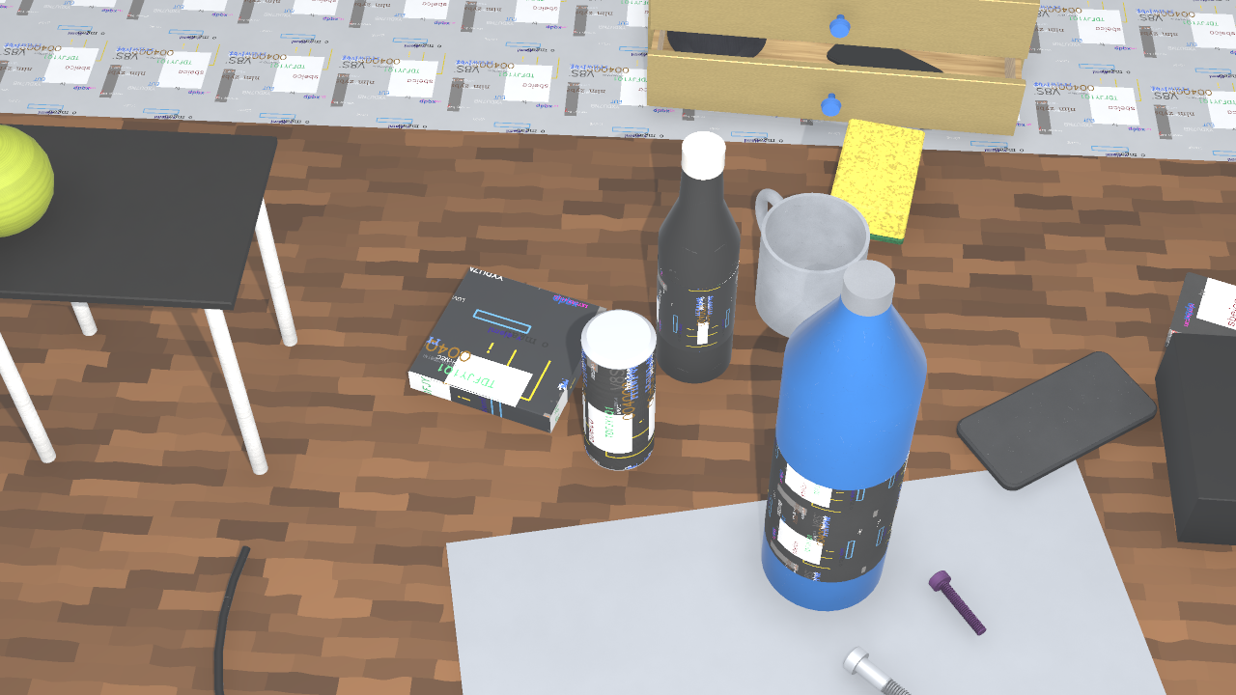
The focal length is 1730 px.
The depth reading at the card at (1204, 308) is 4.6 ft.
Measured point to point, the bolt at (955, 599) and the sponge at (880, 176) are 1.3 ft apart.
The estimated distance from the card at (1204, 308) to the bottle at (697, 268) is 1.5 ft.
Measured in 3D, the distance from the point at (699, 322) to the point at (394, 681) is 1.1 ft.
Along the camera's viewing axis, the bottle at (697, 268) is 4.1 ft out.
